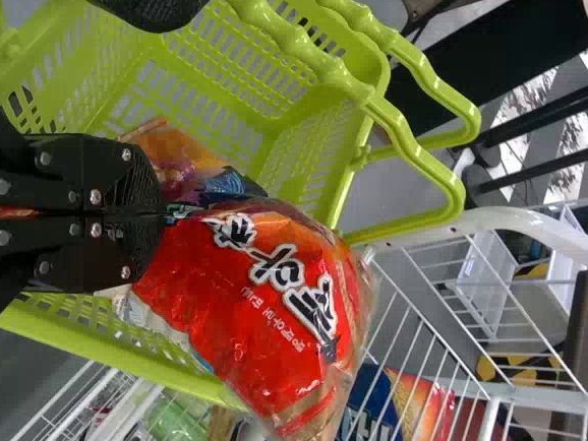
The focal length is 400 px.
| the spot at pixel (444, 19) camera range (m) | 2.53 |
| camera range gap the spot at pixel (464, 177) over the spot at pixel (585, 44) (m) | 0.97 |
| Distance (the spot at pixel (518, 15), the spot at pixel (585, 44)) (m) | 0.27 |
